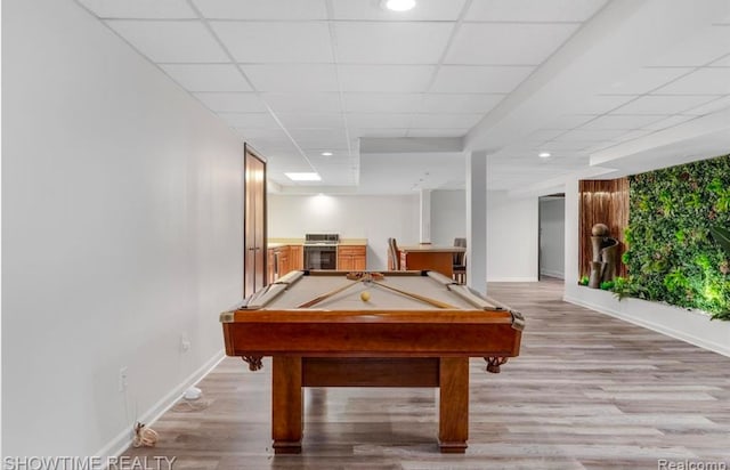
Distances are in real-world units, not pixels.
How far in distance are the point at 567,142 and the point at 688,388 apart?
2878 mm

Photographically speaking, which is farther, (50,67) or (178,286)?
(178,286)

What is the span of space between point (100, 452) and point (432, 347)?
1819mm

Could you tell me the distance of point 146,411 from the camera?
275 centimetres

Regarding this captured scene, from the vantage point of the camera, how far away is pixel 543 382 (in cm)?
363

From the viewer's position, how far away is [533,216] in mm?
10953

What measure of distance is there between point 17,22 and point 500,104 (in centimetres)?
326

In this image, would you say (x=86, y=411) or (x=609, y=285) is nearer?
(x=86, y=411)

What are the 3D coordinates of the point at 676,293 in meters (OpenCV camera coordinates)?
(4.07, 0.77, 5.69)

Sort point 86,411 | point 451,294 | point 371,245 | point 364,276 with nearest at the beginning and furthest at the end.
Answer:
point 86,411 < point 451,294 < point 364,276 < point 371,245

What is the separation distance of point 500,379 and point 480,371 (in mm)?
258

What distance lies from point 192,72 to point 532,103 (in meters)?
2.46

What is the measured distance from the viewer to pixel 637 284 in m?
6.45

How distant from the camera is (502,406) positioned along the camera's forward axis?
313cm

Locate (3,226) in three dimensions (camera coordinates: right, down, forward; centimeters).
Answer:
(-139, -3, 167)

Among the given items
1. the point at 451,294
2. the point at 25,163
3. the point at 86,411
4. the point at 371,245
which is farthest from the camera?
the point at 371,245

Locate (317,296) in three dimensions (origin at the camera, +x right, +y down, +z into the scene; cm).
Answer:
(-30, 39, 280)

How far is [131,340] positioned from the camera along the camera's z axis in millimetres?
2578

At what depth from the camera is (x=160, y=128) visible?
9.71 feet

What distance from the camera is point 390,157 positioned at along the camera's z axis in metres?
5.55

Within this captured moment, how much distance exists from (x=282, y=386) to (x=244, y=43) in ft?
6.50

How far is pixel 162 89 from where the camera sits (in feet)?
9.88

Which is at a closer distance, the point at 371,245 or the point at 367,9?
the point at 367,9
